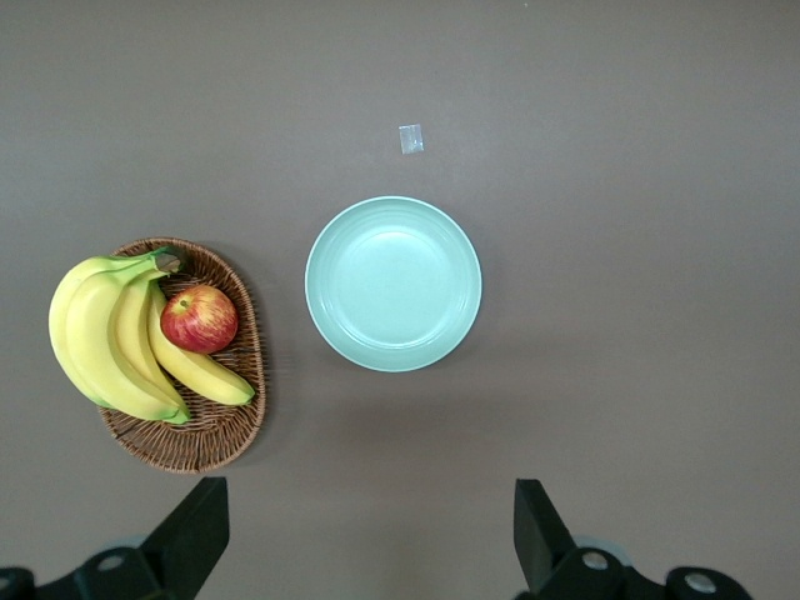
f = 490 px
**Question:** How far forward along the gripper's axis does the red apple sit relative to the gripper's fingertips, in millimetres? Use a full sentence.
**Answer:** For the fingertips to be even with the red apple, the arm must advance 358 millimeters.

**Question:** From the wrist camera view, how far is the pale mint-green plate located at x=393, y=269 from the fingertips, in millimetres? Use a full sentence.
**Answer:** The straight-line distance between the gripper tips and the pale mint-green plate is 409 millimeters.

**Question:** The red apple is the target. How far do I shift sideways and vertically to align, in millimetres? Use a full sentence.
**Answer:** Centering the claw on the red apple means moving it 212 millimeters left and 17 millimeters up.

